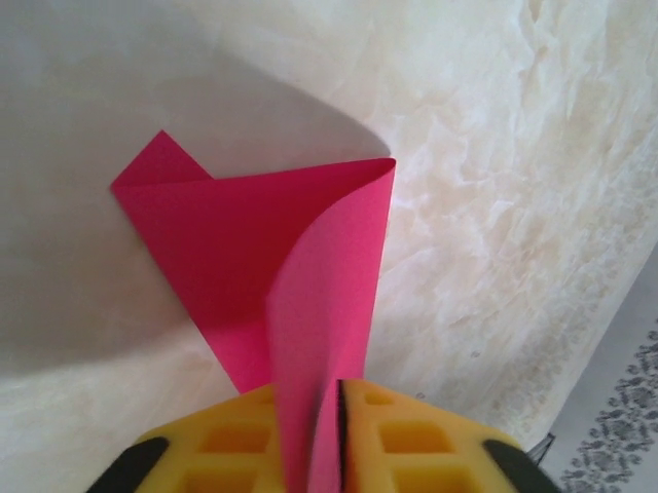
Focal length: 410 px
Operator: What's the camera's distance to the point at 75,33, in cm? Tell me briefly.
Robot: 6.5 cm, roughly.
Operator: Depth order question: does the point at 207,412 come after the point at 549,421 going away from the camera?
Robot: No.
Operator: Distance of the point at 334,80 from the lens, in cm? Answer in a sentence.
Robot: It's 10.1 cm away.
